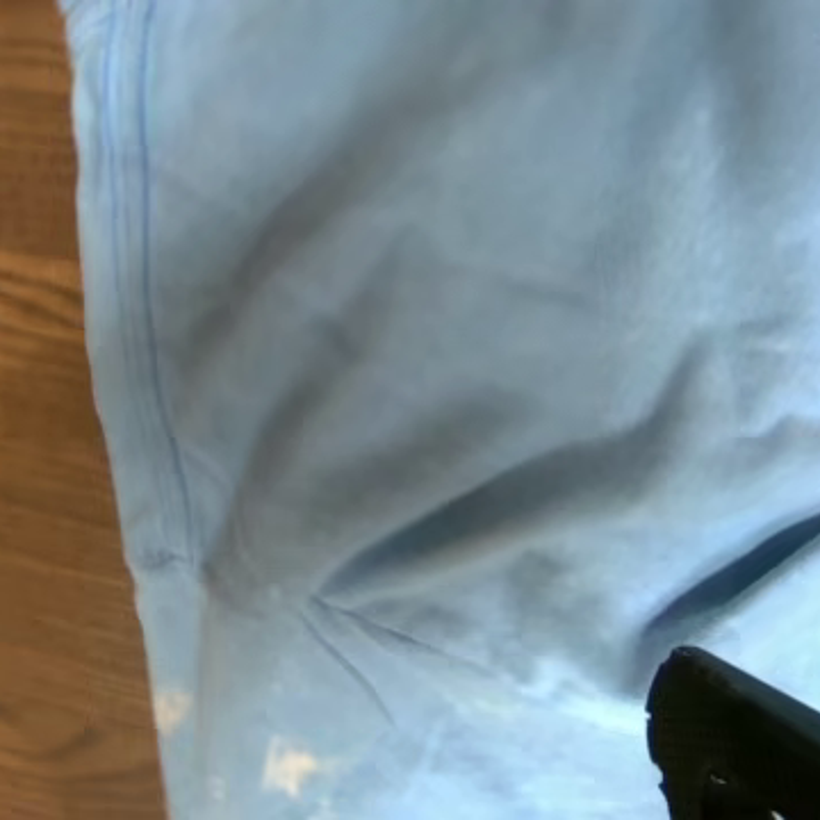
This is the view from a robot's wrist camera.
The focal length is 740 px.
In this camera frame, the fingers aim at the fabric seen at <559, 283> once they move up.
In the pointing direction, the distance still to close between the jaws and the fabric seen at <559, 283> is 9.6 cm.
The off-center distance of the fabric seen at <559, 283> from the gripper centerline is 5.9 cm right.
